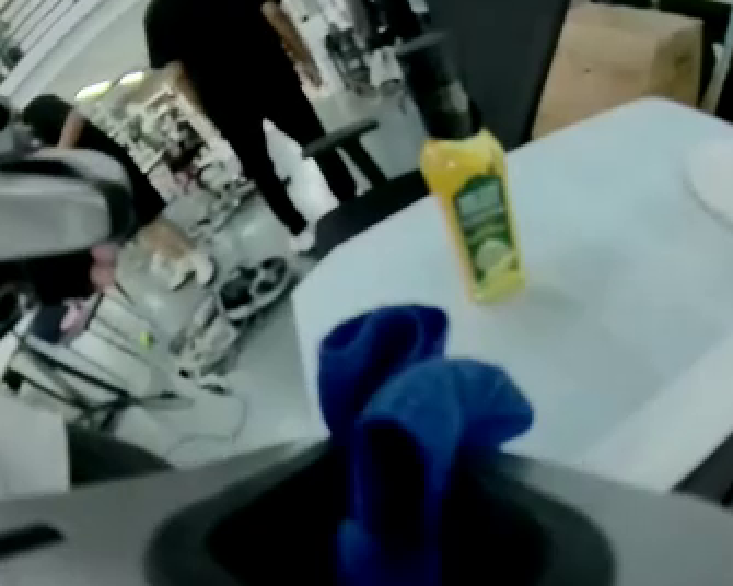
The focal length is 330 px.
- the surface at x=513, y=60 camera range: 0.471 metres
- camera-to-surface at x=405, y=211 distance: 0.408 metres
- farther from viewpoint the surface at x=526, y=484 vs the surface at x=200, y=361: the surface at x=200, y=361
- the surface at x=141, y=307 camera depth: 2.413 metres
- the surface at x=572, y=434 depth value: 0.182 metres
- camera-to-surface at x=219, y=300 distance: 1.614 metres
